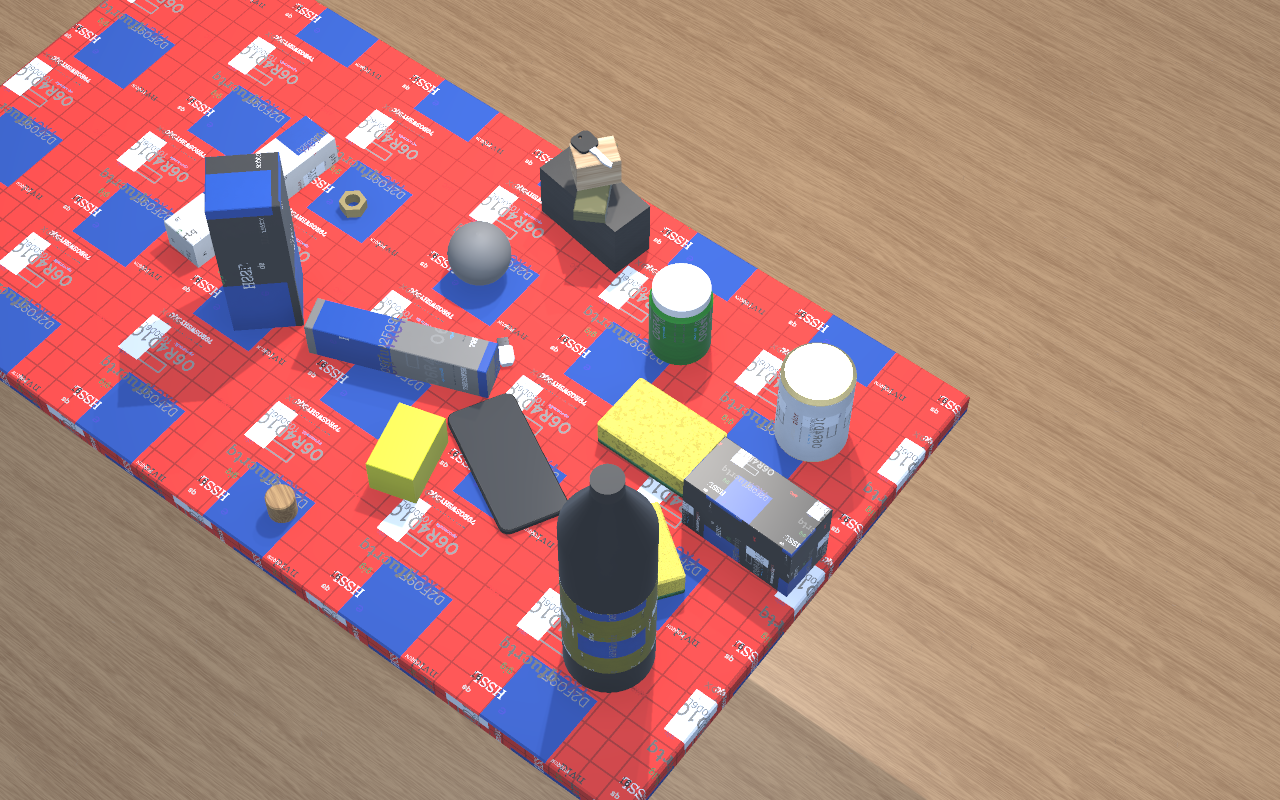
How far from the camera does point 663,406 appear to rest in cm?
225.1

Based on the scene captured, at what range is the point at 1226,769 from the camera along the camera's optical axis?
2.761m

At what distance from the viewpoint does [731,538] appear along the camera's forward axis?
2.165 m

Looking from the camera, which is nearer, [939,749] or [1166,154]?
[939,749]

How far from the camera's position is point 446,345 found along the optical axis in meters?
2.274

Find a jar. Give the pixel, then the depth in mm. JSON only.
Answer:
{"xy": [680, 314], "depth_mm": 2242}

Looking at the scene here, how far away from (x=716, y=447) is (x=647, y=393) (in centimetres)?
12.4

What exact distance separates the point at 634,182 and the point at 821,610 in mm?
732

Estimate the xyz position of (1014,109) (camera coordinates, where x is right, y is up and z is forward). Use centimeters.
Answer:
(55.1, 42.7, 333.7)

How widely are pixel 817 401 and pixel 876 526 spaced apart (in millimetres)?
808

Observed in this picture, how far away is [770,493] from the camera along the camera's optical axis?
2.140 m

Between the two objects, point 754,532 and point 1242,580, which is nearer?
point 754,532

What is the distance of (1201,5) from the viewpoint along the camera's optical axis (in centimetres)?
345.3

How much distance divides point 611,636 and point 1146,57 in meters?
1.739

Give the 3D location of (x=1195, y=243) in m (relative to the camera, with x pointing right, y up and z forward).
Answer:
(0.784, 0.221, 3.203)

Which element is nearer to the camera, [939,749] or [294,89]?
[294,89]

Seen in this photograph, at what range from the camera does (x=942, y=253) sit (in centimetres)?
319.0

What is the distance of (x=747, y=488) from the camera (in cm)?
214.3
